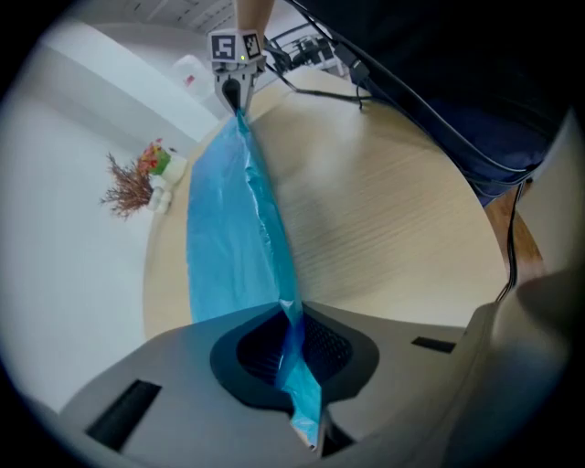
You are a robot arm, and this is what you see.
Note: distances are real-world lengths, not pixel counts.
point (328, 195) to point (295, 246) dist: 73 millimetres
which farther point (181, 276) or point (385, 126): point (181, 276)
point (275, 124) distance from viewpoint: 255 millimetres
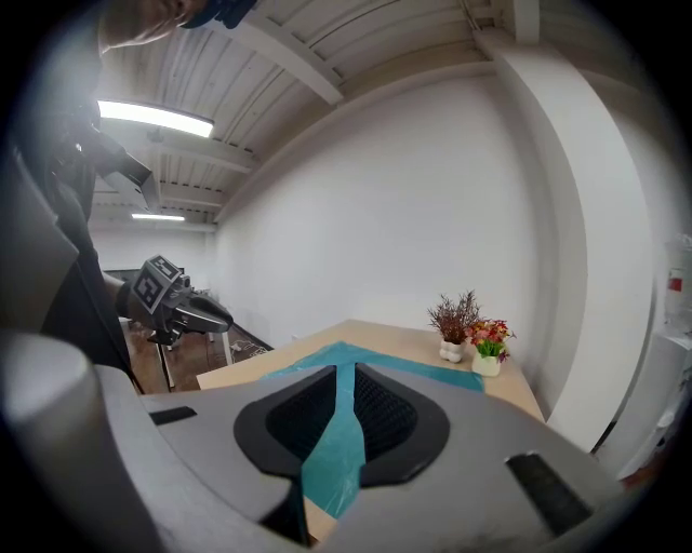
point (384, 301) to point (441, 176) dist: 897 millimetres
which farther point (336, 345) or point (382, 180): point (382, 180)
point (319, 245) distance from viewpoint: 1422 millimetres
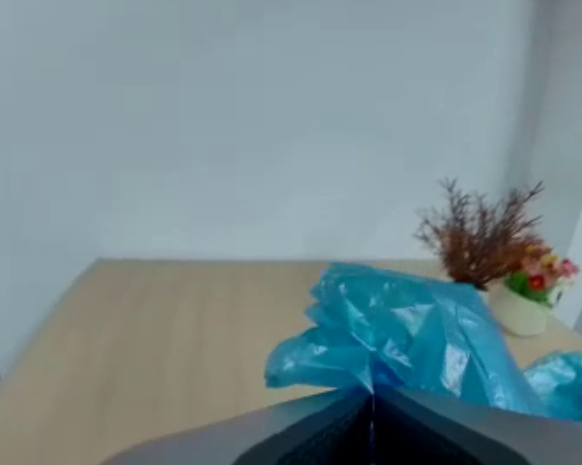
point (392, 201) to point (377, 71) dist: 349 millimetres
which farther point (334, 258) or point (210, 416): point (334, 258)
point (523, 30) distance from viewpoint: 573 millimetres
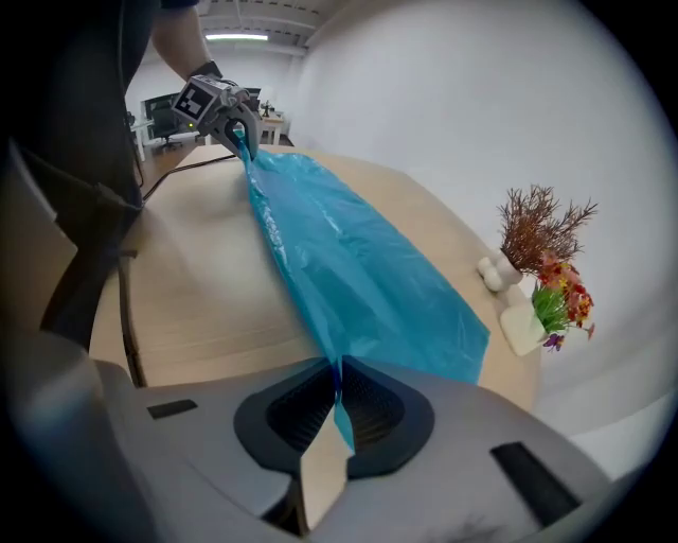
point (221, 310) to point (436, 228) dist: 510 millimetres
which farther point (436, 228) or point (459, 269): point (436, 228)
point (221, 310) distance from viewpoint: 130 millimetres
